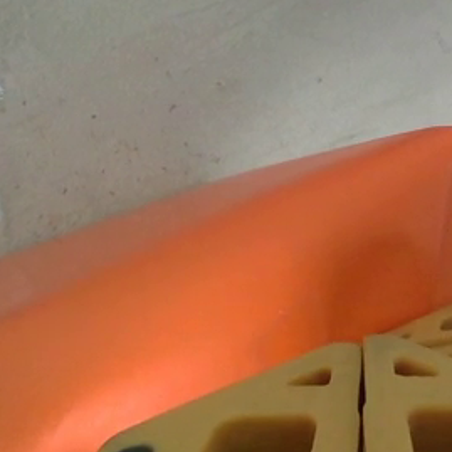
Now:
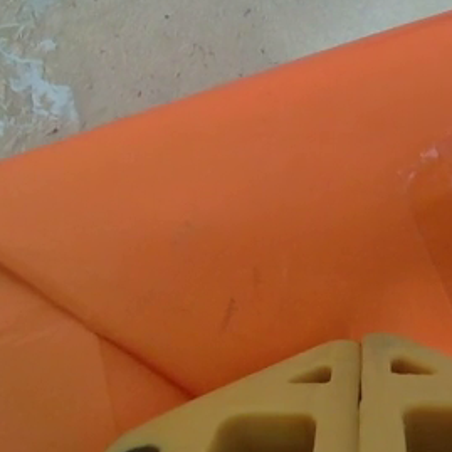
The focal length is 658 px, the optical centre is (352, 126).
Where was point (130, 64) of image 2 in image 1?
[56, 164]
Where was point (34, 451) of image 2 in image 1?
out of view
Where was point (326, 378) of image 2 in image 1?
on the gripper
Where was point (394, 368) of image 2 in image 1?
on the gripper
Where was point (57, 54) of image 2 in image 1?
out of view
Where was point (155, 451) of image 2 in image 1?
on the gripper
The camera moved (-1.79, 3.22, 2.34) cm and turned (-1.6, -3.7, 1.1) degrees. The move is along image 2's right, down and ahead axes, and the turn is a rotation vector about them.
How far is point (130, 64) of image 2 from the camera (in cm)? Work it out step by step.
In image 1: (56, 164)
Lens distortion: small
Corrected for the turn = (56, 164) rotated by (1.6, 3.7, -1.1) degrees = (107, 150)
Disparity in y = 150 - 64 = 86 px
Pixels from centre = 150 - 126 = 24 px
Depth = (focal length * move down - pixels from centre * move ahead) / disparity = (658 * 3.22 - 24 * 2.34) / 86 = (2118.76 - 56.16) / 86 = 2062.6 / 86 = 24.0 cm
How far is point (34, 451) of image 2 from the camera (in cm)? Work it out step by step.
In image 1: out of view, so can't triangulate
Estimated depth ≈ 8.5 cm
